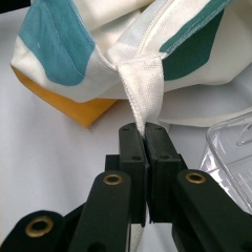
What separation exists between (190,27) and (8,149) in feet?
0.71

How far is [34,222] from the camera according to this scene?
56 mm

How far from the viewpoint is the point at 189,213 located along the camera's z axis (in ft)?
0.20

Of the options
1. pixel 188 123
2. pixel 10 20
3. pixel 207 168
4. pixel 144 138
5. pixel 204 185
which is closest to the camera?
pixel 204 185

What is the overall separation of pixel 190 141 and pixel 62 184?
0.13 m

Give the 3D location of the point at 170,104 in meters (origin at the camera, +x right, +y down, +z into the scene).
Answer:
(0.051, -0.024, 0.262)

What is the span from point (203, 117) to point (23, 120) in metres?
0.20

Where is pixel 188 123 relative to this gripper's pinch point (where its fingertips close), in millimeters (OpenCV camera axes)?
(59, -9, 129)

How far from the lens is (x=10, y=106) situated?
281mm

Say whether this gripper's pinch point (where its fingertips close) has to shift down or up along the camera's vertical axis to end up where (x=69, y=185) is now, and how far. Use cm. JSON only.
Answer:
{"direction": "down", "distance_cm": 4.9}

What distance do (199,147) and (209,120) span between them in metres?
0.04

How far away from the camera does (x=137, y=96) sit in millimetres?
107

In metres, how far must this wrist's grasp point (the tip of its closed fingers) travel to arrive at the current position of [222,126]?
0.06

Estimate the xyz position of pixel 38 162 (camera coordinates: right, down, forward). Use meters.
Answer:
(-0.090, 0.037, 0.231)

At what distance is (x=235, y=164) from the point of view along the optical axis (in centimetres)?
21.3

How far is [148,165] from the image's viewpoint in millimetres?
83

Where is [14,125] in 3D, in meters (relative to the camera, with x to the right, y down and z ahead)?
(-0.130, -0.001, 0.263)

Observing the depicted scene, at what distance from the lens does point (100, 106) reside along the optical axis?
23.1cm

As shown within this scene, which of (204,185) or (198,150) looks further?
(198,150)

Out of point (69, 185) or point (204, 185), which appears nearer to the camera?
point (204, 185)

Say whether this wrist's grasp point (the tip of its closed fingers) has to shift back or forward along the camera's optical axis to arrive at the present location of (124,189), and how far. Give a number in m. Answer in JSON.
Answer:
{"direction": "back", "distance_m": 0.047}

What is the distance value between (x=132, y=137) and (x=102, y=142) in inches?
5.72

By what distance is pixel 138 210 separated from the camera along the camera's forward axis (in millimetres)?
80

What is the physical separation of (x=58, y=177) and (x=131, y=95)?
147 mm

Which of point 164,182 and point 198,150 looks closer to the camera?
point 164,182

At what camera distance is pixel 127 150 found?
0.281 ft

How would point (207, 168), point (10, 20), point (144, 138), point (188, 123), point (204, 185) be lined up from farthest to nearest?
point (10, 20)
point (188, 123)
point (207, 168)
point (144, 138)
point (204, 185)
